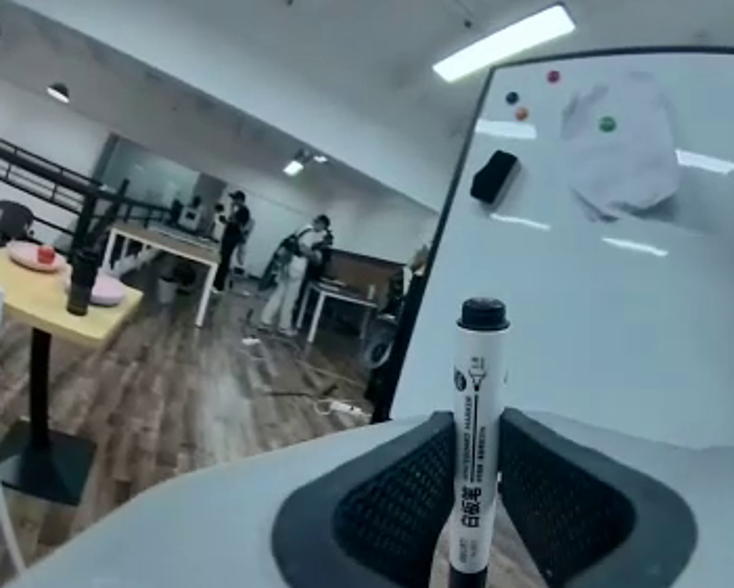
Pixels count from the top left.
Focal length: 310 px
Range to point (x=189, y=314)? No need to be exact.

12ft

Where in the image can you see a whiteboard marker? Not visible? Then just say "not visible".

(x=475, y=440)

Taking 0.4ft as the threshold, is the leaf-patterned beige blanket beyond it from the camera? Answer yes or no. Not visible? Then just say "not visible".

not visible

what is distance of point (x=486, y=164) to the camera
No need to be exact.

2ft

